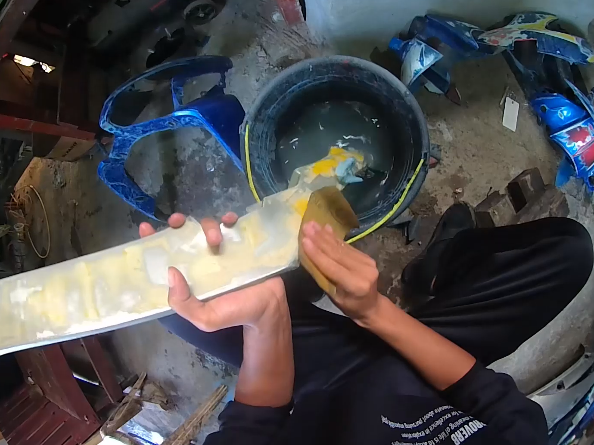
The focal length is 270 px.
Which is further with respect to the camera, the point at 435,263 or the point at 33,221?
the point at 33,221

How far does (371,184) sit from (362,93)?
0.675 feet

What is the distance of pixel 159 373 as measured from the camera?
34.71 inches

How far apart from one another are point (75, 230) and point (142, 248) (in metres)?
1.138

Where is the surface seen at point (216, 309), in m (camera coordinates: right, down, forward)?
(-0.067, 0.074, 0.208)

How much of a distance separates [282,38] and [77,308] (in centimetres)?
82.8

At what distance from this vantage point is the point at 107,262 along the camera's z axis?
8.00 inches

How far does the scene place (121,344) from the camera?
868mm

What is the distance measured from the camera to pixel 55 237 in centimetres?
97.5

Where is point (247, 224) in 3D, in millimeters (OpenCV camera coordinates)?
(-51, 2, 272)

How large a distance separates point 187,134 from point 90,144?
0.435 metres

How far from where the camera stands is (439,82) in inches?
22.80

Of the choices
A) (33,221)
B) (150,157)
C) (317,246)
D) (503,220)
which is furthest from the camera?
(33,221)

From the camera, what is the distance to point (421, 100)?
0.605 meters

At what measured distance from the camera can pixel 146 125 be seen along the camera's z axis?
460 millimetres

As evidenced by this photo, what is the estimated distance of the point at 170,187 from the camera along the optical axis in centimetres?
80.0

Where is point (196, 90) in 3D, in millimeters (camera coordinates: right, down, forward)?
(-327, -437, 753)

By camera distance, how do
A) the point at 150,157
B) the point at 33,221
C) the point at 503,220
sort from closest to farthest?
the point at 503,220, the point at 150,157, the point at 33,221

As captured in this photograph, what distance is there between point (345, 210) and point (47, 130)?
33.29 inches

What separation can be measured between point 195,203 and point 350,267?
0.631 metres

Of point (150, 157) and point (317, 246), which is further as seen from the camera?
point (150, 157)

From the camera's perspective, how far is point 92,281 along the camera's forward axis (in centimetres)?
18.3
